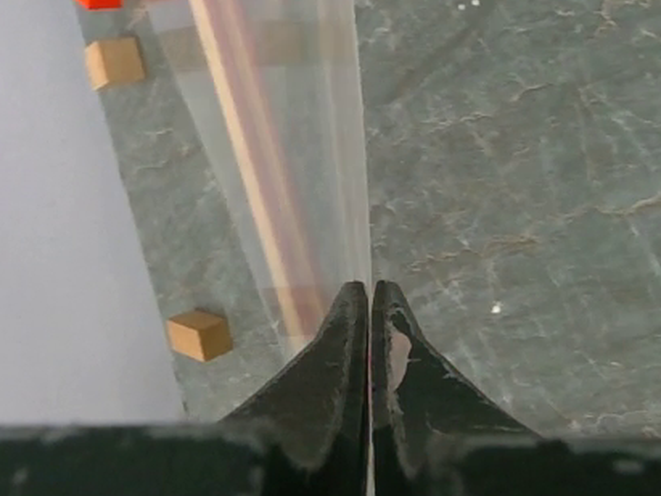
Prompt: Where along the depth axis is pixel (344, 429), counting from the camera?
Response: about 3.0 inches

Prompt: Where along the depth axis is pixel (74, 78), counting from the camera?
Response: about 25.3 inches

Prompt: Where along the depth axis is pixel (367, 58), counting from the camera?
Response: about 12.9 inches

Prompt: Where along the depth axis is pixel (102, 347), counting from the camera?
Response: about 25.9 inches

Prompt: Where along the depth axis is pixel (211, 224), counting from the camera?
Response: about 19.4 inches

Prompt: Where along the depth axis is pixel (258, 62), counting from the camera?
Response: about 15.6 inches

